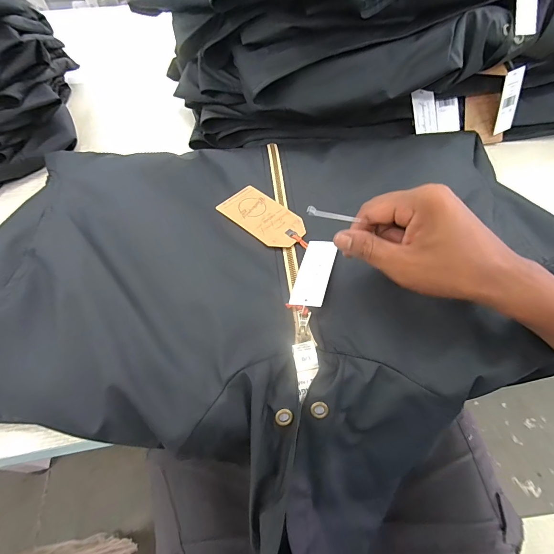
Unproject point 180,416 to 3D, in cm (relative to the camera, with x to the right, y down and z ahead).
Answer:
(-7.2, 10.5, 23.5)

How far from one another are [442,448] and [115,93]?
0.827 m

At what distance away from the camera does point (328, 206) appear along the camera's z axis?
37.1 centimetres

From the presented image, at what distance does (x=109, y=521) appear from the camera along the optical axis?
88.0cm

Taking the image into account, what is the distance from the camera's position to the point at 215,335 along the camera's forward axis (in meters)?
0.265

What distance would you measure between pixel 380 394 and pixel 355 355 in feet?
0.121

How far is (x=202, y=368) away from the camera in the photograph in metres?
0.253

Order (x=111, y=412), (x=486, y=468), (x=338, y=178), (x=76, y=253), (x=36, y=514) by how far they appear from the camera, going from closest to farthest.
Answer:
1. (x=111, y=412)
2. (x=76, y=253)
3. (x=338, y=178)
4. (x=486, y=468)
5. (x=36, y=514)

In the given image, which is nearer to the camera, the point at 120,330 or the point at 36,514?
the point at 120,330

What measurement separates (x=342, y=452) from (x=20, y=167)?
1.776 feet

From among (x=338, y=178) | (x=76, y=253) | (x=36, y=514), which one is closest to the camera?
(x=76, y=253)

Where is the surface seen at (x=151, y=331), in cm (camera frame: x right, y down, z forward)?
(-10.3, 4.5, 25.5)

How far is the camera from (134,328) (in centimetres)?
25.1

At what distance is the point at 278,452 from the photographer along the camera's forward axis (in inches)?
10.18

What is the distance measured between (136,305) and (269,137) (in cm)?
31.1

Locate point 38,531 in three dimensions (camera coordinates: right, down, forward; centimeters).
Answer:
(-61.0, 65.0, 79.8)

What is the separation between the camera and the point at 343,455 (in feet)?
0.920

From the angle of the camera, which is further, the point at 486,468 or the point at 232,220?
the point at 486,468

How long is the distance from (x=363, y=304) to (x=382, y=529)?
31.6cm

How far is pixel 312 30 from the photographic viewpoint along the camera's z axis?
37.0cm

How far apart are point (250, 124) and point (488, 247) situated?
35.7 centimetres

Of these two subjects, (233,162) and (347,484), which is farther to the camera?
(233,162)

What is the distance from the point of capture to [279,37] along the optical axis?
0.377m
